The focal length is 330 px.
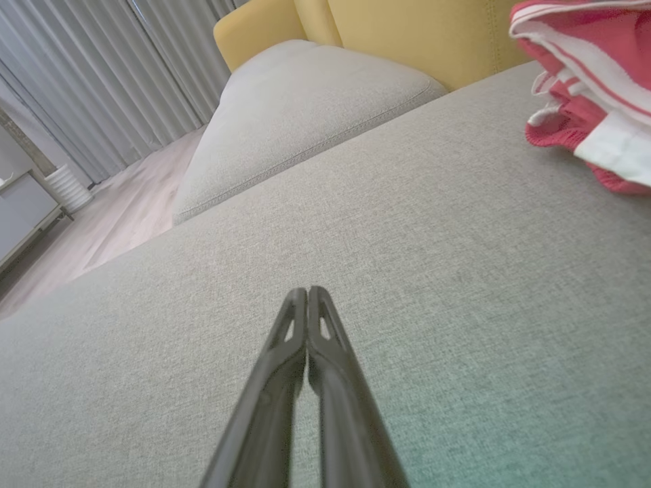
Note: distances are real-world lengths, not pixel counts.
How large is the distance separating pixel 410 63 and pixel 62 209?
9.914ft

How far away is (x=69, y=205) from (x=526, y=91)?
345.9 cm

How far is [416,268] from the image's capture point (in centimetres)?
19.5

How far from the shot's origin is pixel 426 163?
0.281 m

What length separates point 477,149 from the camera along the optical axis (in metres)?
0.269

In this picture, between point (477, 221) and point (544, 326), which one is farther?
point (477, 221)

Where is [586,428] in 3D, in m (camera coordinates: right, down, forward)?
(0.093, 0.065, 0.117)

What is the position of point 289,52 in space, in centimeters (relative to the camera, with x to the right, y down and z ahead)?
(-16.6, -88.1, 160.1)

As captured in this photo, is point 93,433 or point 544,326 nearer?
point 544,326

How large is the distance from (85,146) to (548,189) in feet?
13.938

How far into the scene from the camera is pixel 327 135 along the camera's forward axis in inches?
22.77

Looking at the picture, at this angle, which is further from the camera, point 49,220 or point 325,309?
point 49,220

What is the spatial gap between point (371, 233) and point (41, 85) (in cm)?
419.7

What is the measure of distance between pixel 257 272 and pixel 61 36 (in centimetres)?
396.4

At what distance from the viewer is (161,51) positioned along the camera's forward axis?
3081mm

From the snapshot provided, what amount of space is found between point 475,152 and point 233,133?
58.7cm

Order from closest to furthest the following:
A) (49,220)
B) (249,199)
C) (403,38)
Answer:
(249,199)
(403,38)
(49,220)

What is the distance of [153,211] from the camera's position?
1879mm

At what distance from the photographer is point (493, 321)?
15.6 cm

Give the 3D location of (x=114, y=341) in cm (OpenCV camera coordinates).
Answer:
(-16.8, 7.7, 25.0)

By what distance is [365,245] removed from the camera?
226 millimetres

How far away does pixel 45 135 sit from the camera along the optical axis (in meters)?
3.197

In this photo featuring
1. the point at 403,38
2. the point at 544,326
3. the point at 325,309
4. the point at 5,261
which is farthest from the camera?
the point at 5,261
